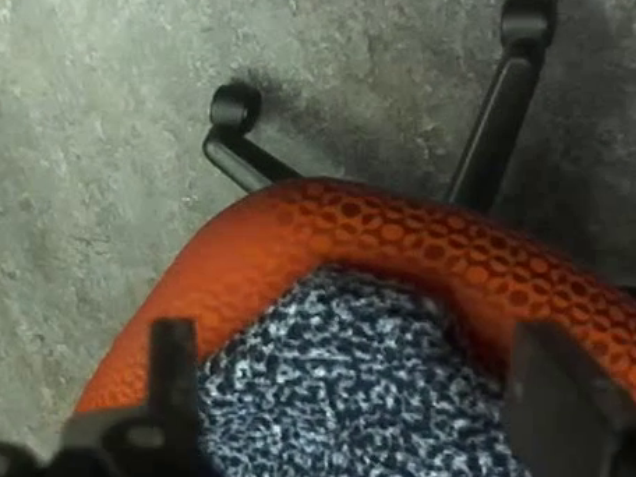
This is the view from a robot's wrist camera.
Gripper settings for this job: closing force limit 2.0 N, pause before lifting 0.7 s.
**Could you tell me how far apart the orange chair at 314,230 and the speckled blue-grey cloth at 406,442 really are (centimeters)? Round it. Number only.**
15

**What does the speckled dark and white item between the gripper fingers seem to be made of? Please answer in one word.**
Fabric

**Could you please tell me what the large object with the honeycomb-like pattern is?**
An orange office chair.

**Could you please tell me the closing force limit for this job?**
The closing force limit is 2.0 N.

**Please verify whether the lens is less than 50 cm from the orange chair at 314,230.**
No

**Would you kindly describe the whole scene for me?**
The camera looks down at an orange chair with a honeycomb-like pattern and black legs, standing on a mottled grey floor. A speckled dark blue and white fabric lies over the seat area. Blurry dark gripper fingers show at the lower left and lower right.

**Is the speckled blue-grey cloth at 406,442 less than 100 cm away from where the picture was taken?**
Yes

